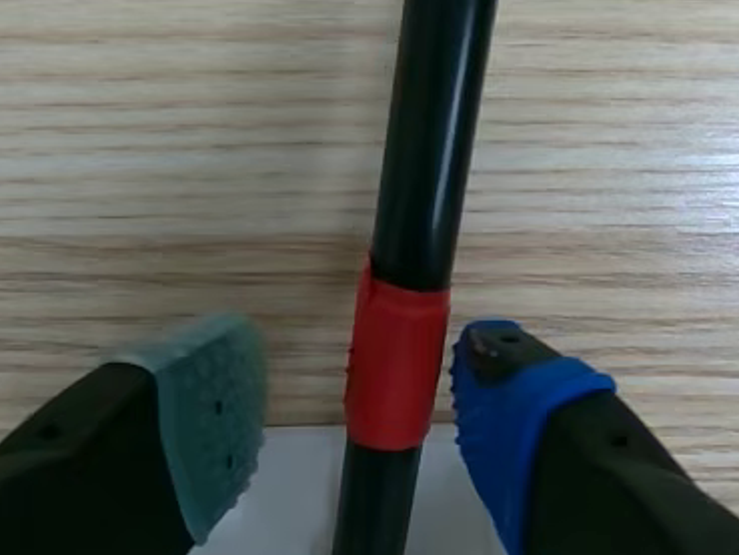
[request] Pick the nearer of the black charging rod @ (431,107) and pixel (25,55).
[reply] the black charging rod @ (431,107)
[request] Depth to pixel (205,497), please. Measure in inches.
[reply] 3.9 inches
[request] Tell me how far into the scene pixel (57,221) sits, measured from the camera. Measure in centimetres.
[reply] 13.9 centimetres
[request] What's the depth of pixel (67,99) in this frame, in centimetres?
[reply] 13.0 centimetres
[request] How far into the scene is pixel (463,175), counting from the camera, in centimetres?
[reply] 9.4 centimetres
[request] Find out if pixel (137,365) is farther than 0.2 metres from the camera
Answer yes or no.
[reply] no
